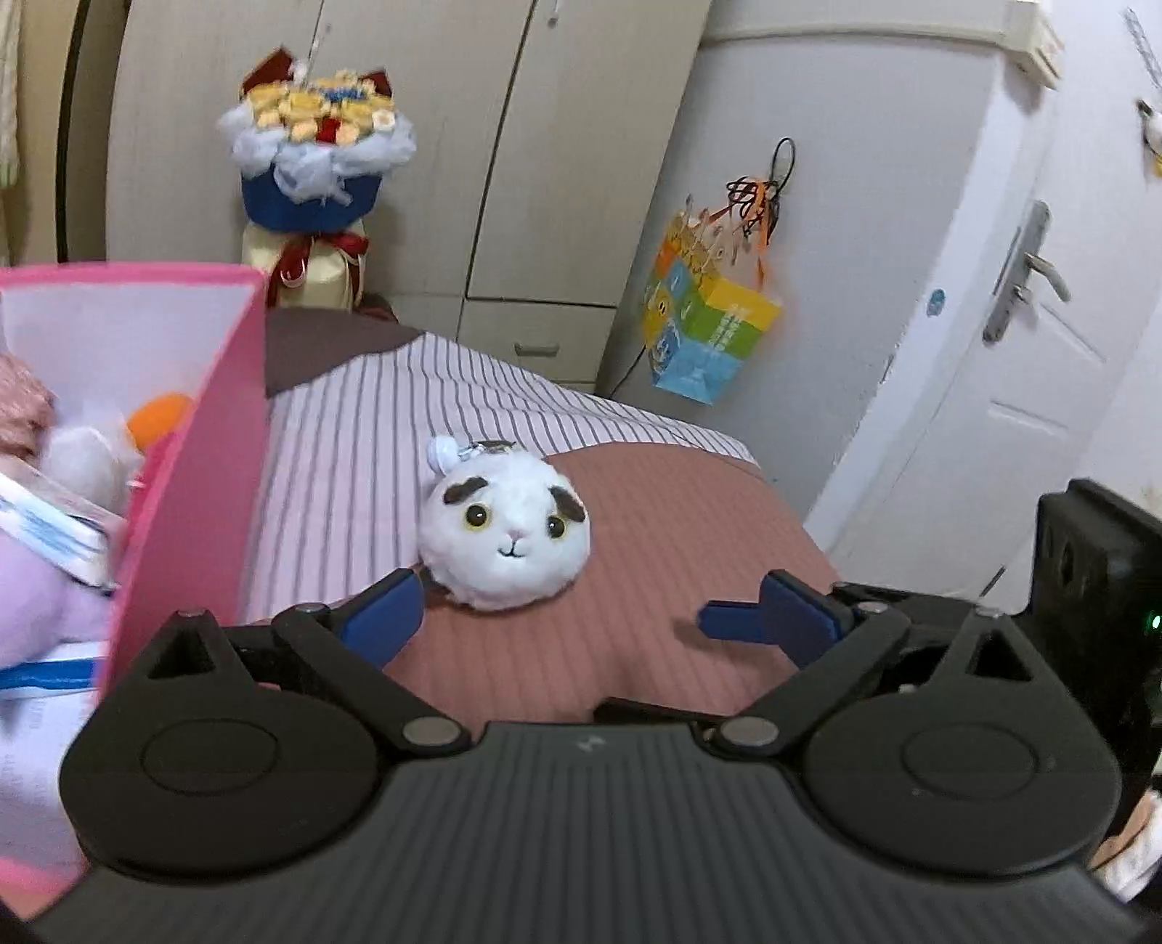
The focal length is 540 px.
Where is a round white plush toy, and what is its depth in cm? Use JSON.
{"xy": [506, 522], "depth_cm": 21.1}
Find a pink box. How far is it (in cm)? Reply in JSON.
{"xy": [163, 319], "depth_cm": 22.5}
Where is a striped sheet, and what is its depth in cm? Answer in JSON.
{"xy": [348, 476], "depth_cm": 28.8}
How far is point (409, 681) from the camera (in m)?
0.20
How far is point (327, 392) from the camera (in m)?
0.34
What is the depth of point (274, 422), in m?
0.30
